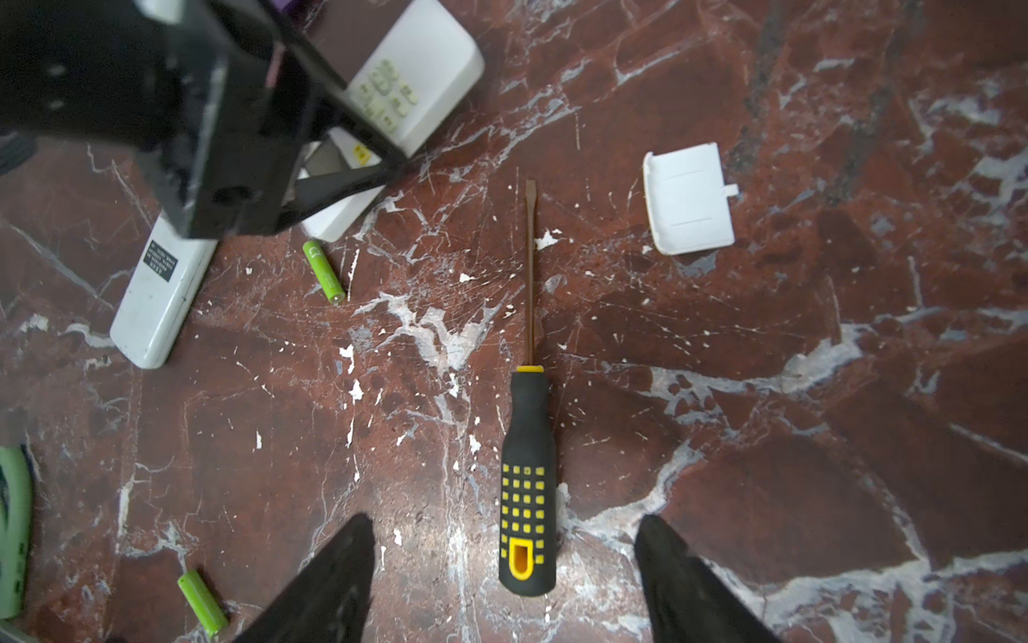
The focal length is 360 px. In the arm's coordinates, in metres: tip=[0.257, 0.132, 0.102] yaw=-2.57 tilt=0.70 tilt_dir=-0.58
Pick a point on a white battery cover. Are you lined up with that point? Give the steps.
White battery cover: pixel (689, 196)
Going straight down, the gripper lands at: (549, 470)
Gap right in the image ≈ 0.069 m
Gap up in the image ≈ 0.120 m
Image right, in the arm's axes = (cos(yaw), sin(yaw)) = (cos(-2.57), sin(-2.57)) = (-0.841, -0.541)
Image up, in the arm's axes = (-sin(yaw), cos(yaw)) = (0.541, -0.841)
Move = gap right · image right + gap up · image up = 0.069 · (-0.841, -0.541) + 0.120 · (0.541, -0.841) = (0.007, -0.138) m
Goal = tip + move = (0.257, 0.132) + (0.007, -0.138) = (0.264, -0.006) m
Length of the move = √(0.007² + (-0.138)²) = 0.138 m
Lined up (within 0.02 m)? 0.138 ≥ 0.02, so no
